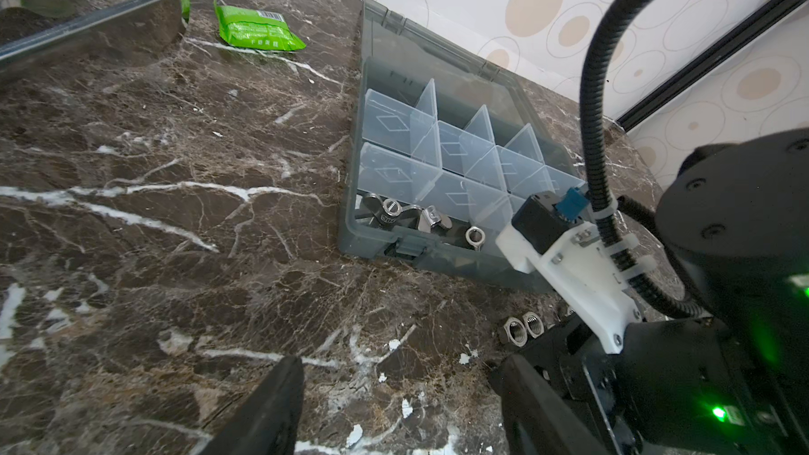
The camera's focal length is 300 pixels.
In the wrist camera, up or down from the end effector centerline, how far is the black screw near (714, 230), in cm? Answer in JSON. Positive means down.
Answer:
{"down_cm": -3.5}
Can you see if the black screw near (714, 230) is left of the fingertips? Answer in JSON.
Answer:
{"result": false}
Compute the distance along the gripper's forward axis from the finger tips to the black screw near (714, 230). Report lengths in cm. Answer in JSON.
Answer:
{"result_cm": 2.4}
